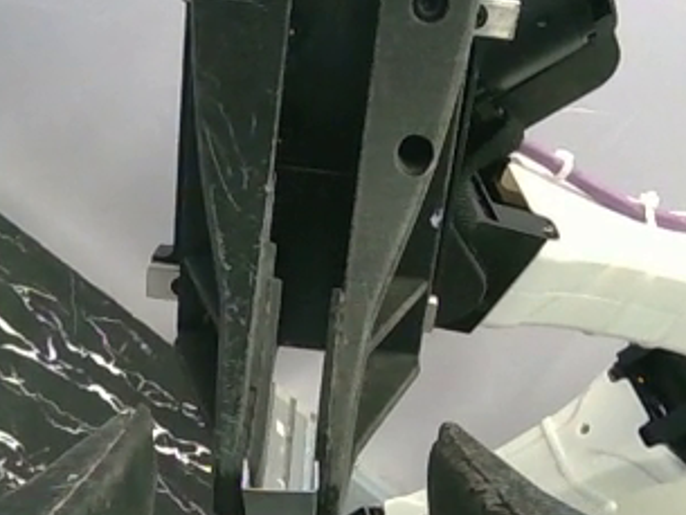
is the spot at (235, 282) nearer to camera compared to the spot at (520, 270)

Yes

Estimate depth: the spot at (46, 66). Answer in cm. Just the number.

72.1

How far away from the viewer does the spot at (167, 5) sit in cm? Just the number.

69.5

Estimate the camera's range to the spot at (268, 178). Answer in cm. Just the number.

19.0

